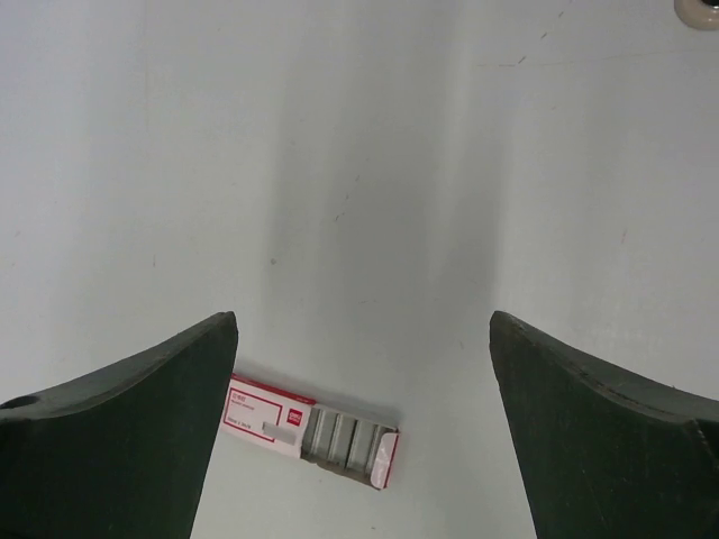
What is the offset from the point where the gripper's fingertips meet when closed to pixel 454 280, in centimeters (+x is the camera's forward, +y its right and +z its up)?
(13.2, 5.9, 1.2)

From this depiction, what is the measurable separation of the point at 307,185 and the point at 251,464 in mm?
205

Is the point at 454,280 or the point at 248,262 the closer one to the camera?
the point at 454,280

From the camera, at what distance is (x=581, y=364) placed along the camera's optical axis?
0.096 metres

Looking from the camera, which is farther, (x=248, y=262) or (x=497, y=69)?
(x=248, y=262)

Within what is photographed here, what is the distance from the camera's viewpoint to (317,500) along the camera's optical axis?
0.992ft

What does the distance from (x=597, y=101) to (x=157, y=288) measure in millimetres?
334

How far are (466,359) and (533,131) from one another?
149 mm

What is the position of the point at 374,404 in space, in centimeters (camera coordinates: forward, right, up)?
(29.3, 0.7, -8.8)

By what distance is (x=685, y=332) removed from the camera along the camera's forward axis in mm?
246

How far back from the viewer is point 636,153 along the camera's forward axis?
256mm

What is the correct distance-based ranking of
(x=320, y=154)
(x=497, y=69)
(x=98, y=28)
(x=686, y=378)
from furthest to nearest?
(x=98, y=28)
(x=320, y=154)
(x=497, y=69)
(x=686, y=378)

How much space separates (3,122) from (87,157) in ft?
0.346

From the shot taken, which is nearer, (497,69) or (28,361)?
(497,69)

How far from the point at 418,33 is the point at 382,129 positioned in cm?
6.9

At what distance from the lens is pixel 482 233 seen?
0.278 metres

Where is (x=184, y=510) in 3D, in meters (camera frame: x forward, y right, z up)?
(0.107, -0.044, -0.059)

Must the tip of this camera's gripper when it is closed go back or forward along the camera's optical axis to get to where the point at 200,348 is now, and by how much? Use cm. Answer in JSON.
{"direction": "back", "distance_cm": 3.2}

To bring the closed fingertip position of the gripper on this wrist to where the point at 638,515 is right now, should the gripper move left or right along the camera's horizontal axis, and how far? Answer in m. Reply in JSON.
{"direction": "right", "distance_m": 0.047}

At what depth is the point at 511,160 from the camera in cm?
27.5

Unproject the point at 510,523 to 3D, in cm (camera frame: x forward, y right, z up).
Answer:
(26.7, 9.0, -15.4)

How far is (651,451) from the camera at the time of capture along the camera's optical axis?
6.5 cm

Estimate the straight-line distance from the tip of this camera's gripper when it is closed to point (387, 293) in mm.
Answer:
145

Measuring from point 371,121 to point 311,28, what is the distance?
86mm

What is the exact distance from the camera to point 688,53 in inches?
9.88

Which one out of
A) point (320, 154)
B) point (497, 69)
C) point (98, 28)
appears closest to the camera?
point (497, 69)

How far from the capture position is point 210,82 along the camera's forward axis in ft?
1.101
